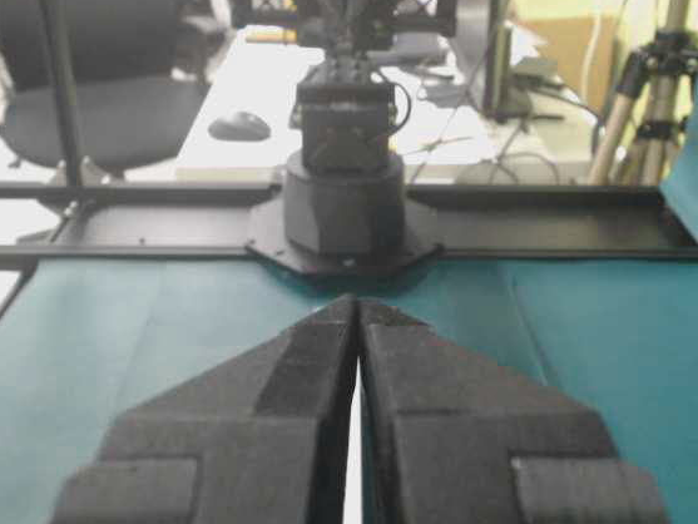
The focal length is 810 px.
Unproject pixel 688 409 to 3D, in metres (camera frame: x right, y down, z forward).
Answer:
(0.251, 0.109, 0.598)

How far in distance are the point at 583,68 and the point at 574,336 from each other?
2179 mm

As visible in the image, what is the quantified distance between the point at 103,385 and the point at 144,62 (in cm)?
161.4

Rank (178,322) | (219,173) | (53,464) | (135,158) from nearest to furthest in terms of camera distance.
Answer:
(53,464), (178,322), (219,173), (135,158)

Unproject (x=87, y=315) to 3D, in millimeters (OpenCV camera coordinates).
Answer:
(-222, 45, 692)

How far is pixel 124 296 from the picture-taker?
72.0cm

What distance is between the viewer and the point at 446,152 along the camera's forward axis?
4.370 feet

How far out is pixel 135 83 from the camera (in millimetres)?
2089

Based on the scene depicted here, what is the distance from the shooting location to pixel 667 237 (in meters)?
0.85

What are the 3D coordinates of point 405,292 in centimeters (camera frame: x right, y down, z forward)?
(5.1, 2.8, 73.7)

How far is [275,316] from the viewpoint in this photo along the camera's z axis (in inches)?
27.44

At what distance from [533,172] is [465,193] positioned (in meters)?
0.39

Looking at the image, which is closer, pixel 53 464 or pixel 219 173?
pixel 53 464

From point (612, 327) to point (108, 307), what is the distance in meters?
0.43

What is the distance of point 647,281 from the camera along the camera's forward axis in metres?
0.77

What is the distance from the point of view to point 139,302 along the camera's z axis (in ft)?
2.34

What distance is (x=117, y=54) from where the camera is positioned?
2025 millimetres

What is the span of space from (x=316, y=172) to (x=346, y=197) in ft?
0.11

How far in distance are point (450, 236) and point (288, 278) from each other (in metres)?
0.19

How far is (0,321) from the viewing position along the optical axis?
0.68 m

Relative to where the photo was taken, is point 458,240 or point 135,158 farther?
point 135,158

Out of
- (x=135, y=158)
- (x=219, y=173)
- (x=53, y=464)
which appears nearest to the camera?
(x=53, y=464)
